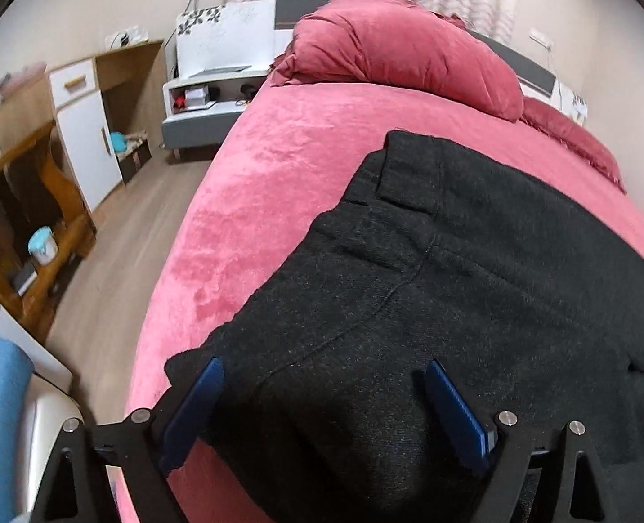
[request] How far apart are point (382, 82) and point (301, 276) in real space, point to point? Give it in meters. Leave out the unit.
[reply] 0.772
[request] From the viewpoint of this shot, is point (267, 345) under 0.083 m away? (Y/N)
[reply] N.
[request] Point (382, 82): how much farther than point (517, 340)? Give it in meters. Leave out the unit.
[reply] 0.547
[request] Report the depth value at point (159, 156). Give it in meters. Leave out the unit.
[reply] 1.357
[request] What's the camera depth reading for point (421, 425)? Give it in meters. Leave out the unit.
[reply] 0.090
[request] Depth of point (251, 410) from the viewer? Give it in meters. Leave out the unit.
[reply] 0.097
